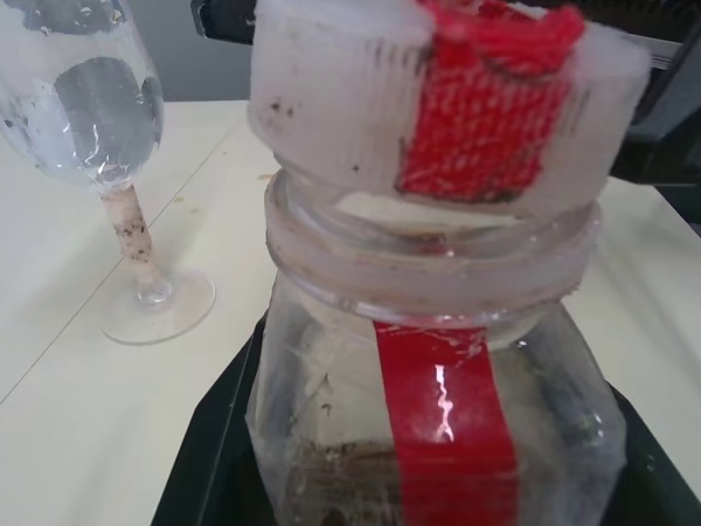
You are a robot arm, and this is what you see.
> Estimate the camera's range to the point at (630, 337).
24.5 cm.
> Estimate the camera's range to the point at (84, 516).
18.7 cm.
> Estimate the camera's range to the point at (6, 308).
30.1 cm.
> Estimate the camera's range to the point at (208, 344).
26.0 cm.
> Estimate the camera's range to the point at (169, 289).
29.9 cm.
